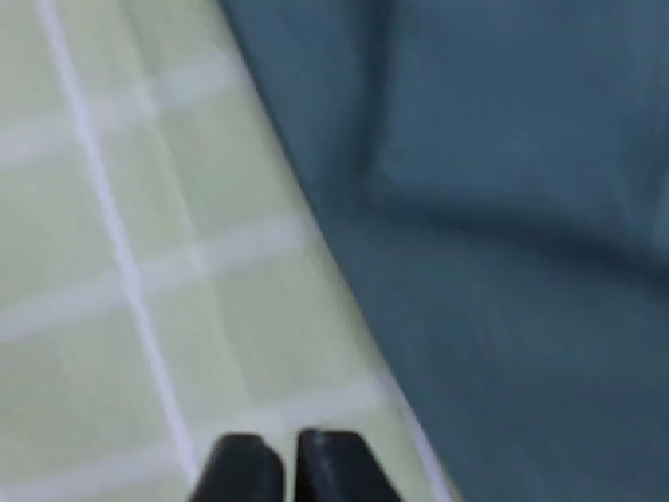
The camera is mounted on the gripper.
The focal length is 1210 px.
The point at (504, 443) is at a depth of 24 centimeters.
The straight-line distance between the point at (83, 486) and the point at (142, 38) is 10 centimeters.
The point at (91, 145) sits 25 centimeters from the camera.
The point at (141, 128) is at a depth of 25 centimeters.
By my estimate, the point at (74, 126) is 25 centimeters from the camera.
In camera coordinates, the point at (142, 38) has a depth of 25 centimeters.
